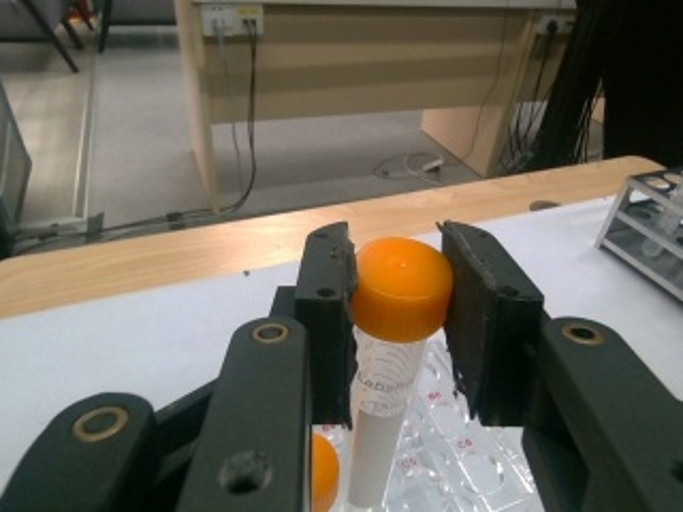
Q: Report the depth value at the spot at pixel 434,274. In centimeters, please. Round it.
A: Roughly 10 centimeters
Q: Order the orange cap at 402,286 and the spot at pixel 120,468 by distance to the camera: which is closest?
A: The spot at pixel 120,468
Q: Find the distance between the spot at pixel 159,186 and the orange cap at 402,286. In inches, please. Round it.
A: Roughly 75 inches
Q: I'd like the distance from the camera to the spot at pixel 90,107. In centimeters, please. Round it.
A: Roughly 243 centimeters
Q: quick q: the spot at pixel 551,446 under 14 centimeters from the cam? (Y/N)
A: Y
